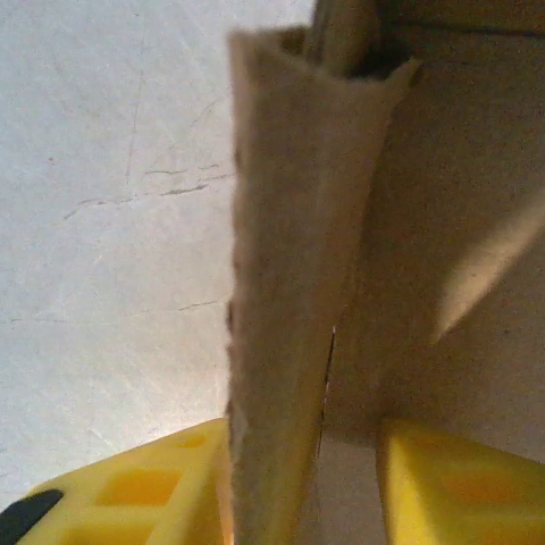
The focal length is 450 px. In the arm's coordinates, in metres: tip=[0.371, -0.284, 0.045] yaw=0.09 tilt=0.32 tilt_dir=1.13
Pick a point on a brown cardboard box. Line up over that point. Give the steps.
Brown cardboard box: pixel (463, 210)
Where the gripper would land: (293, 396)
Gap right in the image ≈ 0.041 m
Gap up in the image ≈ 0.046 m
Image right, in the arm's axes = (cos(yaw), sin(yaw)) = (cos(0.09), sin(0.09)) = (0.996, 0.090)
Image up, in the arm's axes = (-sin(yaw), cos(yaw)) = (-0.090, 0.996)
Move = gap right × image right + gap up × image up = 0.041 × (0.996, 0.090) + 0.046 × (-0.090, 0.996) = (0.037, 0.050) m
Goal = tip + move = (0.371, -0.284) + (0.037, 0.050) = (0.408, -0.234) m
Distance to move = √(0.037² + 0.050²) = 0.062 m
Lined up before moving (within 0.02 m)? 0.062 ≥ 0.02, so no
